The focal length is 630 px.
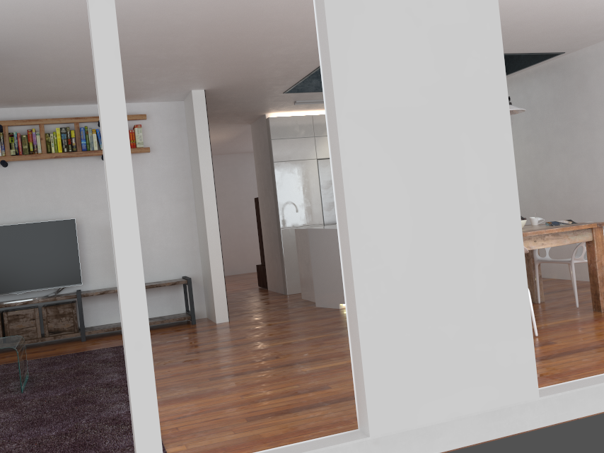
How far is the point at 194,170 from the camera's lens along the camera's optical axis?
22.9 ft

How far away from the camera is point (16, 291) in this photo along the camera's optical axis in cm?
636

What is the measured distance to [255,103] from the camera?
779 centimetres

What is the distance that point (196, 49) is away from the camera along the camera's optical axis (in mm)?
5156

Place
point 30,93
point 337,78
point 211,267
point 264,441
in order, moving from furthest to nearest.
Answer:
point 211,267 → point 30,93 → point 264,441 → point 337,78

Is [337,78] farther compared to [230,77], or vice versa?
[230,77]

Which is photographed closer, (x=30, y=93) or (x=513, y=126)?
(x=30, y=93)

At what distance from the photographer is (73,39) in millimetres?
4574

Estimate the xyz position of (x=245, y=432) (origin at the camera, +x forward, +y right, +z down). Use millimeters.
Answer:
(3112, -283, 1020)

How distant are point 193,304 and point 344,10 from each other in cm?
487

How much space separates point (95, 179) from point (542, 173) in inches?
203

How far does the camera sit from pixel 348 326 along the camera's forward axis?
2.49 m

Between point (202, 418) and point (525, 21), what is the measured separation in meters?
4.24

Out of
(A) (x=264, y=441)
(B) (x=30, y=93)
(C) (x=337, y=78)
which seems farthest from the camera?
(B) (x=30, y=93)

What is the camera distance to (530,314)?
2.66 meters

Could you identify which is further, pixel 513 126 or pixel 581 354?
pixel 513 126

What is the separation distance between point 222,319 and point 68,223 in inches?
75.1

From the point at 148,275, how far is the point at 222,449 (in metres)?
4.33

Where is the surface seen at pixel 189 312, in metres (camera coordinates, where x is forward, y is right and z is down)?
(6.99, -1.25, 0.96)

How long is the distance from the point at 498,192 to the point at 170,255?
504 cm

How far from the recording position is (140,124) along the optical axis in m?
7.00

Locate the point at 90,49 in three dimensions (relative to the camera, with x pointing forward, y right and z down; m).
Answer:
(4.84, -1.65, -1.38)

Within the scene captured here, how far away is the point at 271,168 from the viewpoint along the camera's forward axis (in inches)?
340
